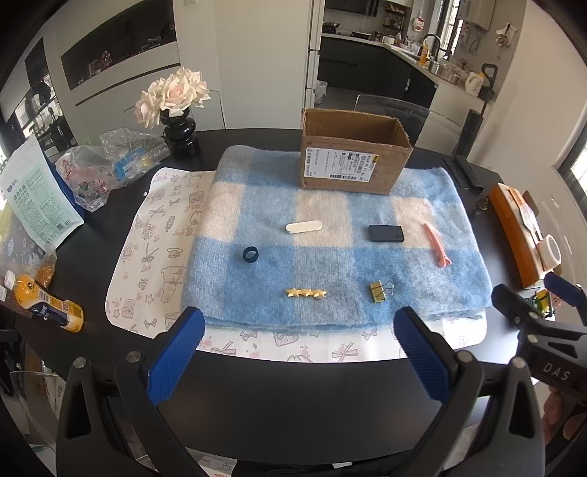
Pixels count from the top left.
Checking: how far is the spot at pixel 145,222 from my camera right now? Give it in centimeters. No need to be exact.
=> 33 cm
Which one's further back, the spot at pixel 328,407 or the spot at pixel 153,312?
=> The spot at pixel 153,312
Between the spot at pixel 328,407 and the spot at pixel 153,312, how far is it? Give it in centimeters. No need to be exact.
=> 26 cm
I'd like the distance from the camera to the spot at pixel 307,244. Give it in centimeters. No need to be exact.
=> 31 cm
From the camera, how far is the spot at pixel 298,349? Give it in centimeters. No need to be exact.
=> 25 cm
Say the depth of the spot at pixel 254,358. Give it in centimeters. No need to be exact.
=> 24 cm
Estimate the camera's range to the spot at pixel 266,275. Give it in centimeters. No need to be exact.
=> 28 cm
